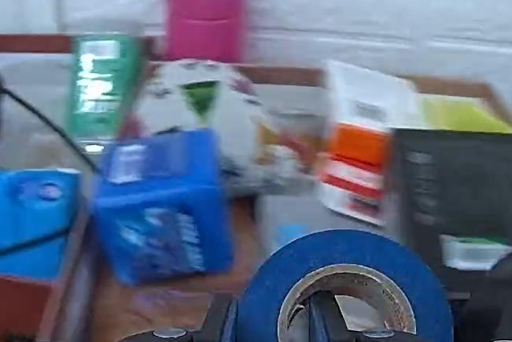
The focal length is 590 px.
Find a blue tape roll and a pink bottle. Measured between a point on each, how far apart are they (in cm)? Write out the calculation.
Blue tape roll: at (411, 288), depth: about 14.4 cm
Pink bottle: at (207, 16), depth: about 43.8 cm
Difference in the image plane: about 16.8 cm
Depth difference = 43.8 - 14.4 = 29.4 cm
Straight-line distance = sqrt(difference in the image plane^2 + depth difference^2) = sqrt(16.8^2 + 29.4^2) = 33.9 cm
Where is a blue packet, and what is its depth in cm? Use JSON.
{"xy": [163, 205], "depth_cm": 25.5}
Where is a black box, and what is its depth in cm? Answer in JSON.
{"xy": [482, 201], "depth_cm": 26.0}
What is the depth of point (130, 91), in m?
0.438
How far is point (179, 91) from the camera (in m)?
0.355
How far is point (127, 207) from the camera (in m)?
0.253
